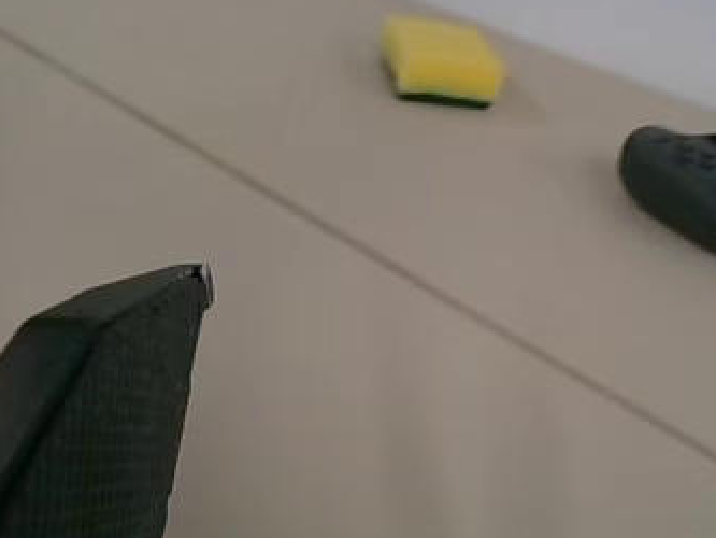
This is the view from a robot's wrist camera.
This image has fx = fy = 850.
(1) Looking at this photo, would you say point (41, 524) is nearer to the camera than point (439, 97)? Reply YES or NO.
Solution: YES
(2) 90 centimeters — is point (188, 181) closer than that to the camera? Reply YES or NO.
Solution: YES
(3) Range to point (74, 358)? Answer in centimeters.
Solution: Approximately 7.2 centimeters.
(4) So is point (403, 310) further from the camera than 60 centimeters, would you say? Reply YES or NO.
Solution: NO
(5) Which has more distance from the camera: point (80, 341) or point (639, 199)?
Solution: Point (639, 199).
